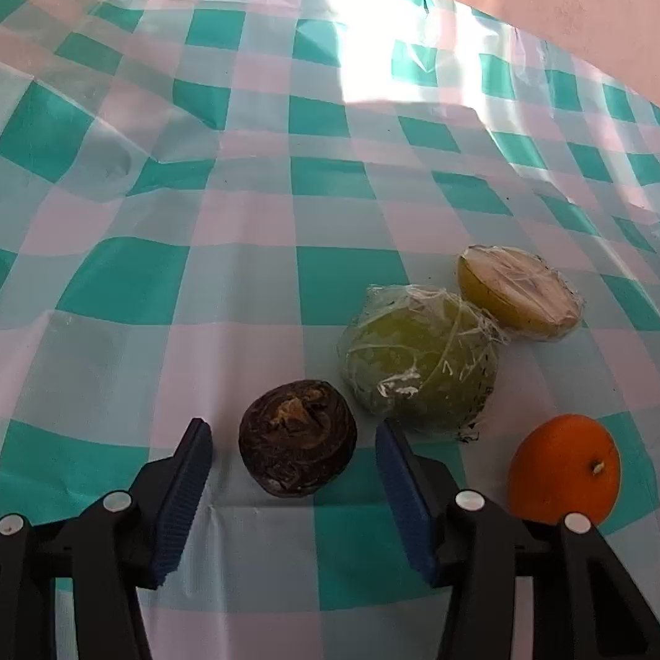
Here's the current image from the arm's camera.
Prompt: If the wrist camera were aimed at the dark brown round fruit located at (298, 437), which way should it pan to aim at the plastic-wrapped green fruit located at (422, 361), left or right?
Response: Right.

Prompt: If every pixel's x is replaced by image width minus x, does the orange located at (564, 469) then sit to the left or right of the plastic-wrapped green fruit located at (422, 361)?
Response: Left.

